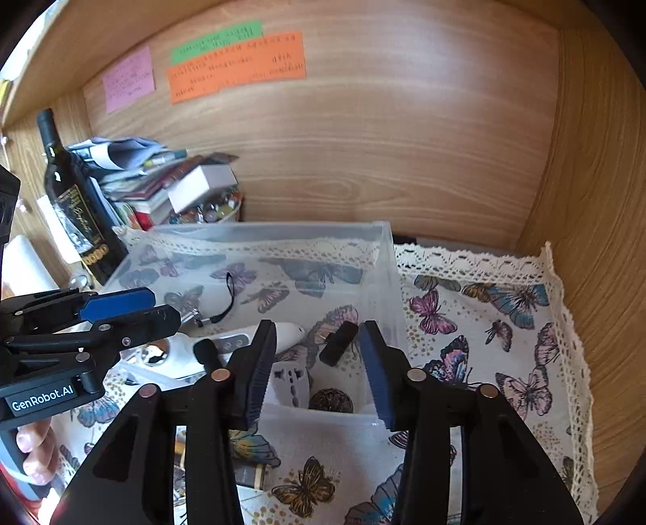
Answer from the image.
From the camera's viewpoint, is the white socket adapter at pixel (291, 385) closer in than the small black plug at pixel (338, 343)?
Yes.
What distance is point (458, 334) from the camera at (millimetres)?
200mm.
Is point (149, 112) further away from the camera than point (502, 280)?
Yes.
